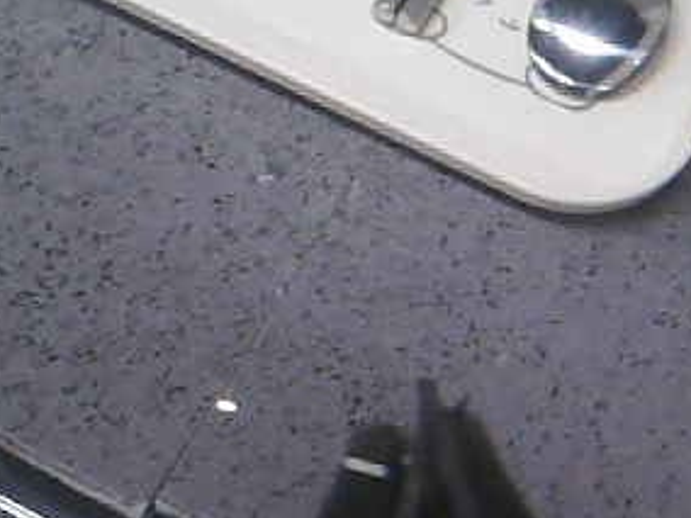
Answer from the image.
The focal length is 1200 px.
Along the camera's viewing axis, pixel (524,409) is 11.1 inches out.
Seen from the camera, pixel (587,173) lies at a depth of 12.1 inches.
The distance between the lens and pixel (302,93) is 12.2 inches.
